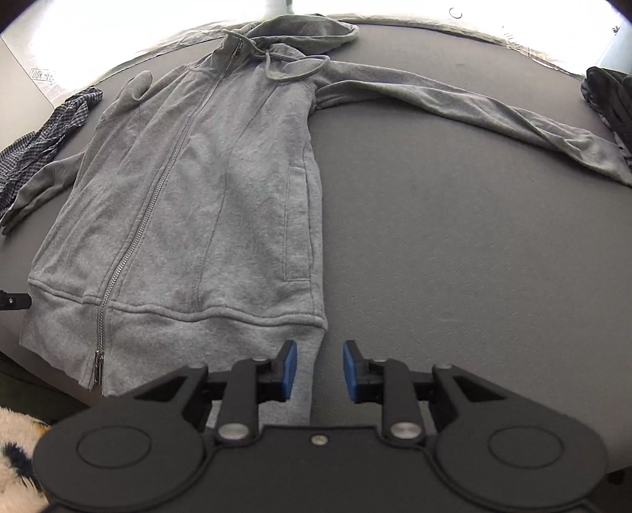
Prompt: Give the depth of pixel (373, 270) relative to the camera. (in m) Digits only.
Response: 0.220

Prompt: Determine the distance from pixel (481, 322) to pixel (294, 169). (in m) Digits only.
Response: 0.206

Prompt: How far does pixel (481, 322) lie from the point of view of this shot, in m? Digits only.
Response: 0.194

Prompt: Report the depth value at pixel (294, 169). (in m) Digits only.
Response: 0.258

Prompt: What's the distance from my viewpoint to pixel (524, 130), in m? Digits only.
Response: 0.269

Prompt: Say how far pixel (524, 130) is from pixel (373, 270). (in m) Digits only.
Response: 0.281

